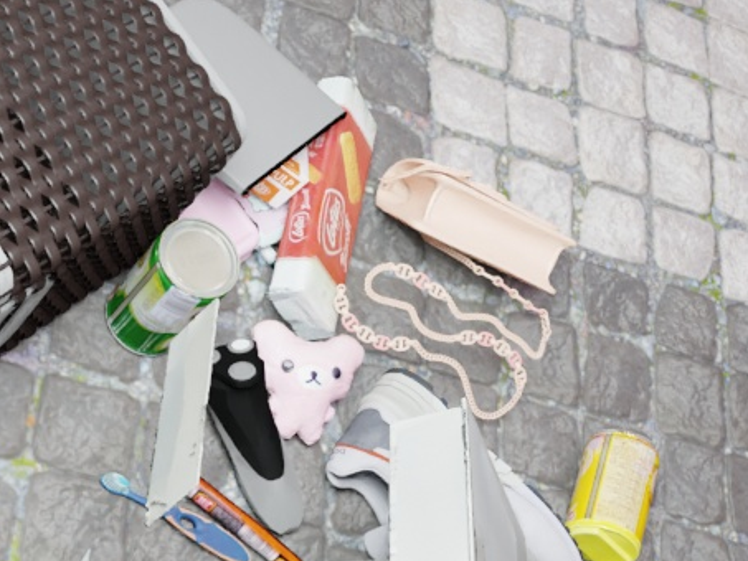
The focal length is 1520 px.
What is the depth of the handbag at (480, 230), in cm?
132.4
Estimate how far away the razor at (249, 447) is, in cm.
119.6
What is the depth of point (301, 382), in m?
1.205
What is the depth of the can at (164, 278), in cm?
116.5
